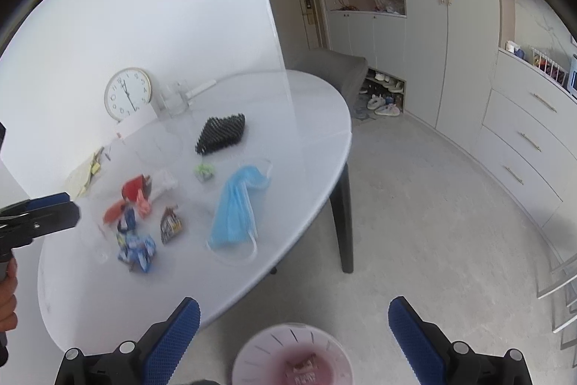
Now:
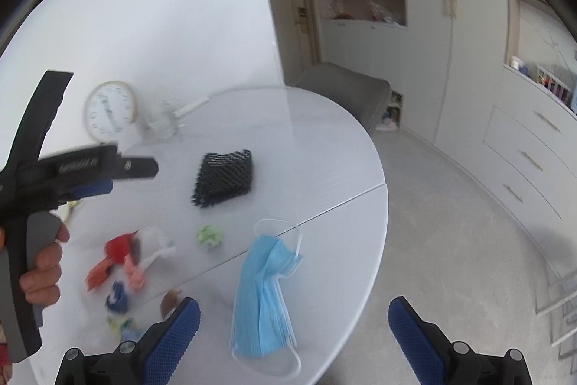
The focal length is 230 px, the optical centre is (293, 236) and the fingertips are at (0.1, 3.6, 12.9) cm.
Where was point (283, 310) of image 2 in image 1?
[249, 209]
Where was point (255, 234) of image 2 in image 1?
[238, 166]
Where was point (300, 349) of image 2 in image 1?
[260, 241]
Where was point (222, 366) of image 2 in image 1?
[199, 256]
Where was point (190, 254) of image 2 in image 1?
[189, 185]
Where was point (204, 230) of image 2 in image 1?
[200, 165]
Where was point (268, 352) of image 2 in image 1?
[234, 240]
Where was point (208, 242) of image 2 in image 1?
[203, 172]
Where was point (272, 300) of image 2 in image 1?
[240, 202]
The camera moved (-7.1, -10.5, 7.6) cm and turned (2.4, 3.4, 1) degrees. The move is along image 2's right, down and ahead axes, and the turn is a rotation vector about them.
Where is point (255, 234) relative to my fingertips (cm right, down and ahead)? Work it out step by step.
Same point in image 1: (238, 166)
Lens distortion: small
Corrected for the turn = (238, 166) rotated by (-2.4, -3.4, -1) degrees = (223, 176)
Shift in y = 176 − 234 = -58 px
Pixels from centre = 176 − 236 = -60 px
Depth = (focal length × move down − pixels from centre × move ahead) ÷ shift = (230 × (-10.5) − (-60) × 7.6) ÷ (-58) = (-2415 − (-456)) ÷ (-58) = -1959 ÷ (-58) = 33.8 cm
Right of the camera = (x − centre x) × depth ÷ focal length = (255 − 293) × 33.8 ÷ 230 = -5.6 cm
Down from the camera = (y − centre y) × depth ÷ focal length = (234 − 236) × 33.8 ÷ 230 = -0.3 cm
Offset = (right, down, depth) − fingertips = (-5.6, -0.3, 33.8) − (0.1, 3.6, 12.9) = (-5.7, -3.9, 20.9) cm
Would closing now pinch that exact spot? no
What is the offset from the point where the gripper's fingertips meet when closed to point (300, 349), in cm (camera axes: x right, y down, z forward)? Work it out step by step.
Same point in image 1: (260, 241)
Lens distortion: too large to triangulate
Depth ≈ 23.3 cm
Right of the camera ≈ 0.8 cm
Down from the camera ≈ 12.6 cm
Offset = (right, down, depth) − fingertips = (0.8, 12.6, 23.3) − (0.1, 3.6, 12.9) = (0.7, 9.0, 10.4) cm
Would closing now pinch that exact spot? no
